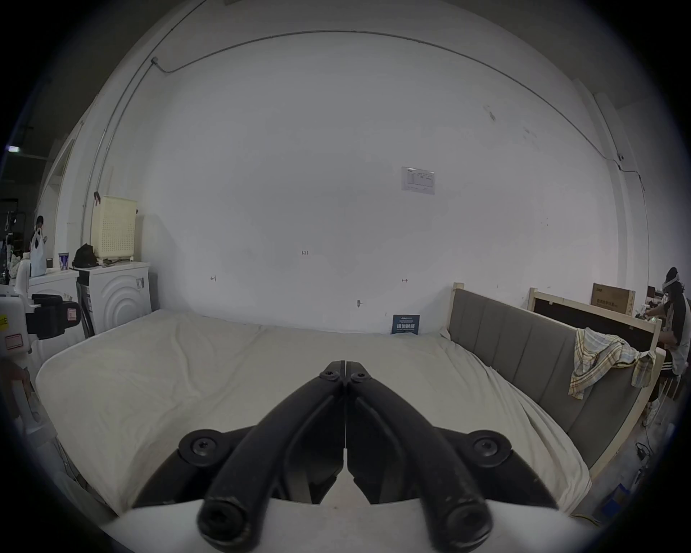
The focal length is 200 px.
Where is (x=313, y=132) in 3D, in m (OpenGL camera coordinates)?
(-0.208, 0.944, -1.111)

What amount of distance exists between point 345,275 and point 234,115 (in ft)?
4.867

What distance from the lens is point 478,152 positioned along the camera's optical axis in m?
1.122

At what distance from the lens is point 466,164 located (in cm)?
113.7

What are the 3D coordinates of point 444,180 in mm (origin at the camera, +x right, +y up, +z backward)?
(652, 633, -1153)

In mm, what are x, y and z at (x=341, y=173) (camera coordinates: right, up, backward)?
(-23, 633, -1147)

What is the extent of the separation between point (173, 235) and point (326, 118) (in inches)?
55.04

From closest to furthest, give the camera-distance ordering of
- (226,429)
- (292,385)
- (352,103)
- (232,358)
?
(226,429), (292,385), (232,358), (352,103)

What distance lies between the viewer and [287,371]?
70.8 centimetres

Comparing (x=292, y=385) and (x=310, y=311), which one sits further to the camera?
(x=310, y=311)

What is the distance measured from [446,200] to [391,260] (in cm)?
55.2

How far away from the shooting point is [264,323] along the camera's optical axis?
48.67 inches

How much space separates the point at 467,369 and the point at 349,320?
0.733 m

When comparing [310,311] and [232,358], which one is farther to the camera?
[310,311]

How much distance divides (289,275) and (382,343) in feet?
2.188

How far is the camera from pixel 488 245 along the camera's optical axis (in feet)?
3.927

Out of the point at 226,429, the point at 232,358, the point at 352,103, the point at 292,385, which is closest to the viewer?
the point at 226,429

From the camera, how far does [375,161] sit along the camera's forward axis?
44.86 inches

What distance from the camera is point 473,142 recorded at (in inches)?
43.85

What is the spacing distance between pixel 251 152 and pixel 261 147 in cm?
7.5

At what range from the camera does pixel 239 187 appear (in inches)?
45.14

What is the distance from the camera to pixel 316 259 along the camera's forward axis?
119.9 centimetres
